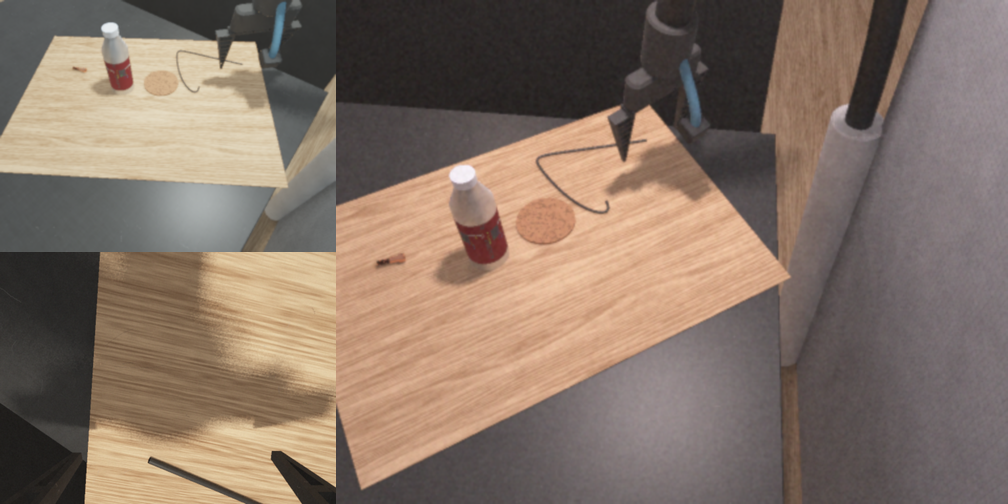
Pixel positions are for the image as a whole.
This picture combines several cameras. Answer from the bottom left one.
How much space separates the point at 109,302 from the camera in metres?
0.102

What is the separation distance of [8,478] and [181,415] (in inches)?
15.46

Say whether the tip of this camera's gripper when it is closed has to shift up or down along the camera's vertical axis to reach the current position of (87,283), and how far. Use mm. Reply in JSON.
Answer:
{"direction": "up", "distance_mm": 92}

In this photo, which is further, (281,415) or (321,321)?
(281,415)

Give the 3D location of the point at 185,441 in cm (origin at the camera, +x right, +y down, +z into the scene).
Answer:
(1.3, 4.5, 13.9)

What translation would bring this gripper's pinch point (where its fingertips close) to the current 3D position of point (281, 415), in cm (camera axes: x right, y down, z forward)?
(7.1, -1.8, 2.1)

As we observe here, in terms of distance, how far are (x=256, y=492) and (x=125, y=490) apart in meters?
0.108

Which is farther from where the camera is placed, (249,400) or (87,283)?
(249,400)

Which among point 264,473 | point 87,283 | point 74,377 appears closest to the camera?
point 87,283

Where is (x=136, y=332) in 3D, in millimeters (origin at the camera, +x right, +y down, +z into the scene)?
(-18, -26, 108)

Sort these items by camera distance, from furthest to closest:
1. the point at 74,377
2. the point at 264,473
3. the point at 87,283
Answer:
the point at 264,473 → the point at 74,377 → the point at 87,283

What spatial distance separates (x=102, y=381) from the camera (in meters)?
0.121

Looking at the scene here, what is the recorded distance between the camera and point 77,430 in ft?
0.458

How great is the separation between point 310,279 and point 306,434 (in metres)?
0.099

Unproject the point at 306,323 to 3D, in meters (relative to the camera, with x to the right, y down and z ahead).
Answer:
(0.075, -0.030, 0.104)

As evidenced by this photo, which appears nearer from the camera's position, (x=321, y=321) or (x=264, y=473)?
(x=321, y=321)

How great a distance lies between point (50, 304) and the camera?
105mm

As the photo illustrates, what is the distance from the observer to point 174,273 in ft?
0.316

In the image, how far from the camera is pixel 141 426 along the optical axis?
134mm

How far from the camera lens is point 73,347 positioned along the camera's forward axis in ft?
0.376

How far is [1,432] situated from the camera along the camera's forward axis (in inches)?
15.04

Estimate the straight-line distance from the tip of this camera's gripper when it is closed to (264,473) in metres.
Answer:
0.088

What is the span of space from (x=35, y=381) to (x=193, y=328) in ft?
0.344

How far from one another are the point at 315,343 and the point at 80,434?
0.530 feet

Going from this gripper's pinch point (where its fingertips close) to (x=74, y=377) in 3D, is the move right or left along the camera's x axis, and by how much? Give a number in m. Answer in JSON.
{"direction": "left", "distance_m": 0.063}

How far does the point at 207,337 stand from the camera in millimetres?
109

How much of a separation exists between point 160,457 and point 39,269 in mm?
138
